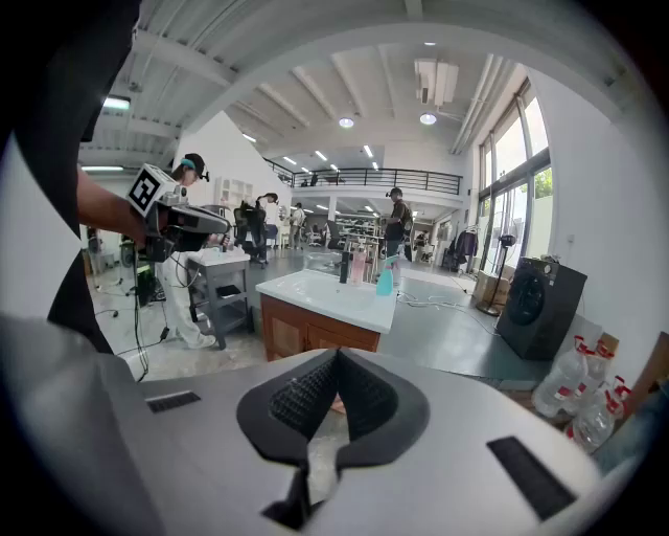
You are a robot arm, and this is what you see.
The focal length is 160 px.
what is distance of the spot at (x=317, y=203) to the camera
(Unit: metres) 7.798 metres
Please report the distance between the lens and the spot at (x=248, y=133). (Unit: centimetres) 567.6 centimetres
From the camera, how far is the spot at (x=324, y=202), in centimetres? 761.3 centimetres
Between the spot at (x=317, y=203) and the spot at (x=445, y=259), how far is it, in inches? 256.0 inches
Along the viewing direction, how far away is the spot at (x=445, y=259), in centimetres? 556.9 centimetres
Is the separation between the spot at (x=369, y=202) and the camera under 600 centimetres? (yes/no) No
